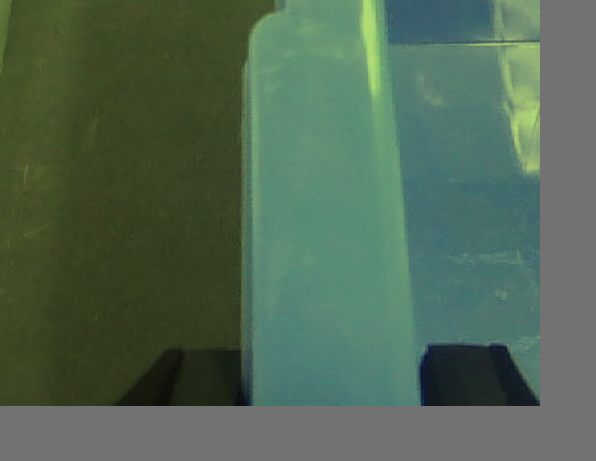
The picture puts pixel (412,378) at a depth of 88 millimetres.
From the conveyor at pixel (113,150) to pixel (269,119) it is 413 millimetres.
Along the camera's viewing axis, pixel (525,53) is 307 millimetres out.
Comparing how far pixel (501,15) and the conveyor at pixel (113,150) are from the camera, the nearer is pixel (501,15).
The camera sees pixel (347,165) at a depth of 98 millimetres.
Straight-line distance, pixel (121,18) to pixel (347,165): 478 millimetres.
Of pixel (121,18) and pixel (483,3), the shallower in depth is pixel (483,3).
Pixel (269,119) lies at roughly 101 millimetres from the camera.
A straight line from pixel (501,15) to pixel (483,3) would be 12 millimetres long.
